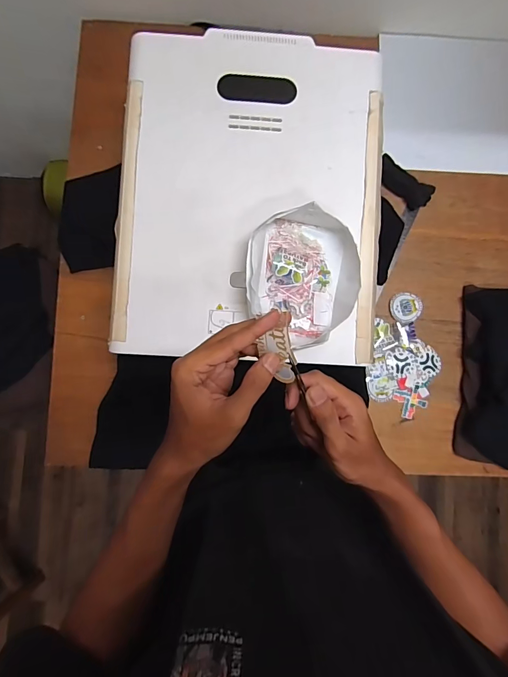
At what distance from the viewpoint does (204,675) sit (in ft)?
0.753

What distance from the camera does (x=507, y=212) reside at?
2.500ft

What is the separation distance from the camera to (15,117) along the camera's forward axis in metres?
1.693

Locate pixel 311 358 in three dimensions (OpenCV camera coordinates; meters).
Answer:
(0.086, 0.030, 0.558)

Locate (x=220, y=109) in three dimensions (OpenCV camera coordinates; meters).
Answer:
(-0.052, -0.356, 0.575)

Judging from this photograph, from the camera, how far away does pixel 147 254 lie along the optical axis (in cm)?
56.3

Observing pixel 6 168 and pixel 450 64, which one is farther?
pixel 6 168

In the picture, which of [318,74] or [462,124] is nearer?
[318,74]

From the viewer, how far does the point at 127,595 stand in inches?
13.72

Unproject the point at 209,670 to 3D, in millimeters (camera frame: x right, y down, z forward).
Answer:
(-28, 208, 233)

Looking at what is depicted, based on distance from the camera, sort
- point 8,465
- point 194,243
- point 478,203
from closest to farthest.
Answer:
point 194,243 < point 478,203 < point 8,465

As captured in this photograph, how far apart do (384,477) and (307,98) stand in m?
0.557

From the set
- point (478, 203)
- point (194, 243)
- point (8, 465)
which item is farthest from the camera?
point (8, 465)

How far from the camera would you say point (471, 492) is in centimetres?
151.0

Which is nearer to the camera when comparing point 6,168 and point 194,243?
point 194,243

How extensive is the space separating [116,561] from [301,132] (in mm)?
612

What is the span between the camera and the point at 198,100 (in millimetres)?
574

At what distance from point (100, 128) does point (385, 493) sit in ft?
2.671

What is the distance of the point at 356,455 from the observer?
34.1cm

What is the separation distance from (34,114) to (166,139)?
1.565 metres

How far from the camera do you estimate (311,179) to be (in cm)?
57.5

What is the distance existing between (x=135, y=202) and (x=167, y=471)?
41.7 cm

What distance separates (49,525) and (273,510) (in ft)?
4.671
